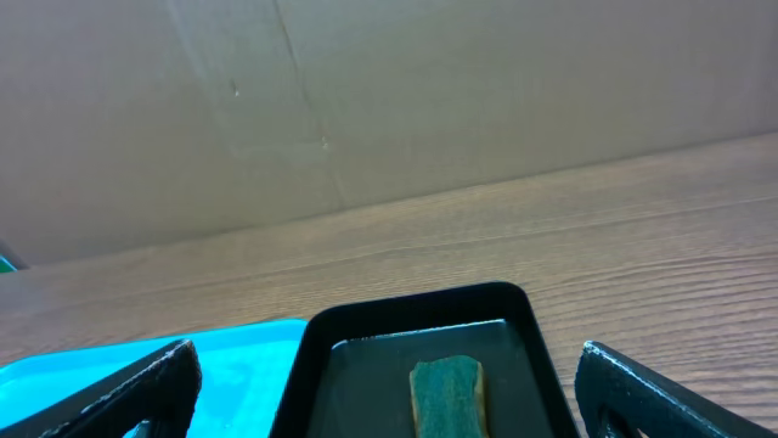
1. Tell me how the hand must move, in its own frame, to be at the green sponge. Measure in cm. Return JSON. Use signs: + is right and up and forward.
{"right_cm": 4, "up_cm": -14, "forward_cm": 13}
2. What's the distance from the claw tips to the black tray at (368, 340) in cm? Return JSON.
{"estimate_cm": 28}
